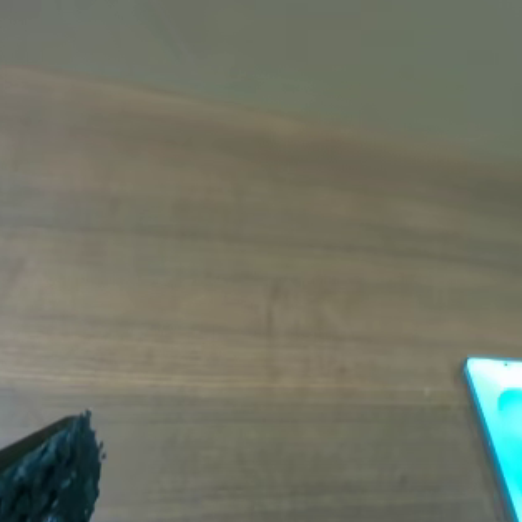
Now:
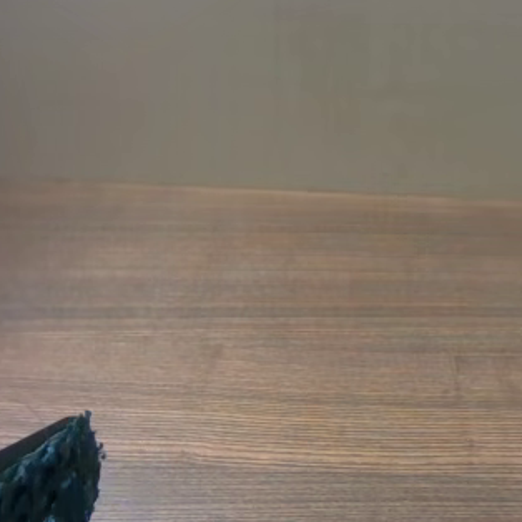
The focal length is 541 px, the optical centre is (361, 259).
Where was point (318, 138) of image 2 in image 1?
[155, 34]
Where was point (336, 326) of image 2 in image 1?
[155, 247]
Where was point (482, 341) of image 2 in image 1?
[300, 272]
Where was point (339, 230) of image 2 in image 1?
[172, 141]
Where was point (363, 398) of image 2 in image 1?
[175, 323]
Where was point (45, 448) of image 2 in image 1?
on the gripper
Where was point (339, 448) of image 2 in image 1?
[145, 372]
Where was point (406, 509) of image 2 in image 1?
[204, 430]
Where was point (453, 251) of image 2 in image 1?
[286, 178]
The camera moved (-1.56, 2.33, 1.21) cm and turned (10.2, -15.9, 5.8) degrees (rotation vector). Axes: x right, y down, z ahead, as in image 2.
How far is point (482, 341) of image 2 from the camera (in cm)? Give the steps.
Same point in image 1: (300, 272)
Lens distortion: small
With the camera's turn undone = (300, 272) rotated by (-10.2, 15.9, -5.8) degrees = (458, 369)
Parallax in y = 369 - 341 = 28 px
Pixels from centre = 369 - 259 = 110 px
Depth = (focal length * move down - pixels from centre * move ahead) / parallax = (541 * 2.33 - 110 * 1.21) / 28 = (1260.53 - 133.1) / 28 = 1127.43 / 28 = 40.3 cm
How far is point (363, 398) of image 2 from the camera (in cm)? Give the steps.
Same point in image 1: (175, 323)
Lens distortion: small
With the camera's turn undone = (175, 323) rotated by (-10.2, 15.9, -5.8) degrees = (340, 429)
Parallax in y = 429 - 398 = 31 px
Pixels from centre = 429 - 259 = 170 px
Depth = (focal length * move down - pixels from centre * move ahead) / parallax = (541 * 2.33 - 170 * 1.21) / 31 = (1260.53 - 205.7) / 31 = 1054.83 / 31 = 34.0 cm
